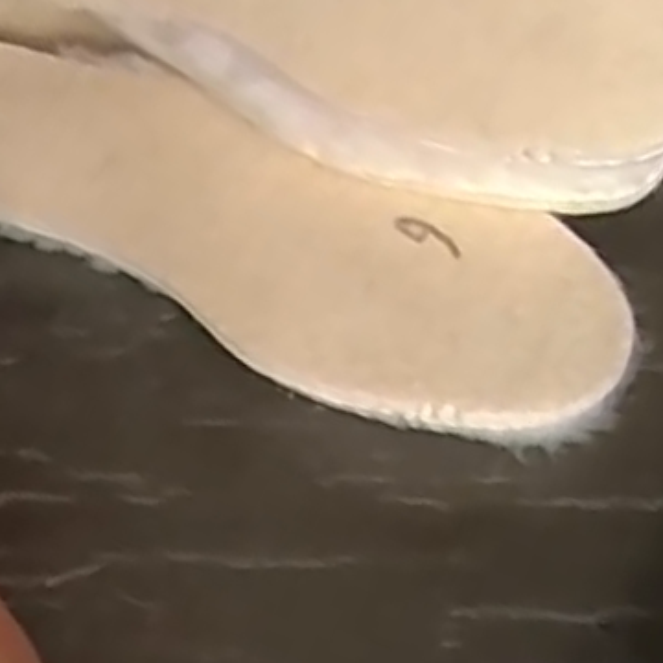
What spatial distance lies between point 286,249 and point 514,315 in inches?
2.93

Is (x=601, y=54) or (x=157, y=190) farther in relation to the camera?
(x=157, y=190)

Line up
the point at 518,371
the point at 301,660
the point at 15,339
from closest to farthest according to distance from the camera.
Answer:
1. the point at 301,660
2. the point at 518,371
3. the point at 15,339

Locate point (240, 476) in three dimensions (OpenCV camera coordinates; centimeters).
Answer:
(-2.5, 4.1, 32.9)

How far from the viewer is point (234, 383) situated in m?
0.350

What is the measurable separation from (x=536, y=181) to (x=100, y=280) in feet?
0.481

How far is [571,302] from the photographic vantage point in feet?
1.083

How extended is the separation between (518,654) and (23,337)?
0.186 meters

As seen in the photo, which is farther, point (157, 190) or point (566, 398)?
point (157, 190)

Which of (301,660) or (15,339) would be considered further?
(15,339)

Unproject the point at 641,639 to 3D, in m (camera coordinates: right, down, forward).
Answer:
(0.079, 0.079, 0.283)

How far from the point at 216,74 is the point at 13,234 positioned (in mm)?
86

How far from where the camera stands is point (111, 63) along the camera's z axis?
1.357 feet

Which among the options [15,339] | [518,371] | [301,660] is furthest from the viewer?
[15,339]

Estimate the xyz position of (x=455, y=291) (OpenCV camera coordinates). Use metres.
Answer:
(0.037, -0.011, 0.340)

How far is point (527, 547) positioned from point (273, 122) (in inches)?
6.16

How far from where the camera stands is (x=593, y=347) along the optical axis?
0.319 metres

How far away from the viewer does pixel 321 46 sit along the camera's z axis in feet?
1.158

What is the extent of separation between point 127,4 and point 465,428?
17.6 cm

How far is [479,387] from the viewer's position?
0.317m

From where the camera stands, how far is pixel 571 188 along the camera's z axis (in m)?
0.346

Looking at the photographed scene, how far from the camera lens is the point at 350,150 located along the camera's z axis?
0.359 meters

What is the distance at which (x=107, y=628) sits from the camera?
0.302 metres
